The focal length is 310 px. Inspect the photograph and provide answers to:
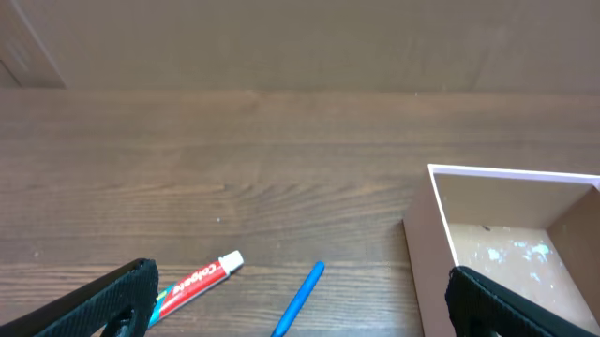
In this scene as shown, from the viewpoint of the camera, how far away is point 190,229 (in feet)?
1.256

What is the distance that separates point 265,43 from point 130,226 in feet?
1.197

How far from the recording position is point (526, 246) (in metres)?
0.374

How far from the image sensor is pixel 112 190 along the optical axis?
0.424 m

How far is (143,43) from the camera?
533 mm

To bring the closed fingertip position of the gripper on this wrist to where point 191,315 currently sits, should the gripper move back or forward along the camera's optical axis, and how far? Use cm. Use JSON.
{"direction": "forward", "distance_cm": 21.6}

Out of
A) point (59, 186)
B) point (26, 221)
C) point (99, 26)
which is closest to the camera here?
point (26, 221)

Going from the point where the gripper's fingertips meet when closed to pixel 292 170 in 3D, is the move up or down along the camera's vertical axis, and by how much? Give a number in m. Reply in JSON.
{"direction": "up", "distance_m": 0.031}

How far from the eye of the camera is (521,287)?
338 mm

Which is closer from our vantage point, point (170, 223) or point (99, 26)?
point (170, 223)

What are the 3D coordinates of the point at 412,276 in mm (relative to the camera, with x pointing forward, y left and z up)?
(345, -127, -122)

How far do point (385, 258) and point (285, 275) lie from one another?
12.0 centimetres

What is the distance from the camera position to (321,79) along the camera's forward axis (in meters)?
0.590

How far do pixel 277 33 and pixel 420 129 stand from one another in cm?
30.0

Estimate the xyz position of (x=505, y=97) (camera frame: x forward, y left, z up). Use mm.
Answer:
(605, -410, 143)

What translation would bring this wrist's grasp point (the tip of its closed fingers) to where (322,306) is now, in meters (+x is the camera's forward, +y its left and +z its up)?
(0.226, -0.023, -0.112)

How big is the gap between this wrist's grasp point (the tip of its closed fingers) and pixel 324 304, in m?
0.253

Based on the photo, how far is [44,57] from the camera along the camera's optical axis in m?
0.551

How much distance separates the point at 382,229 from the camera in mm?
389

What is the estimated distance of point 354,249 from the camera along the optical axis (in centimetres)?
36.9

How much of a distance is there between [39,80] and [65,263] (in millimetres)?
438

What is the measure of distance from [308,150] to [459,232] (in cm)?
24.3

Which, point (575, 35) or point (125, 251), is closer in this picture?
point (125, 251)

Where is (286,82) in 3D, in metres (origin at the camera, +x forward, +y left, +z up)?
(0.595, 0.029, 0.169)

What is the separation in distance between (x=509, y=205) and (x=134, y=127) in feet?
1.873

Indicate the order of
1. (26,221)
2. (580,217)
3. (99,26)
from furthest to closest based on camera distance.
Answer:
(99,26), (26,221), (580,217)

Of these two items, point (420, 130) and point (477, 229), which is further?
point (420, 130)
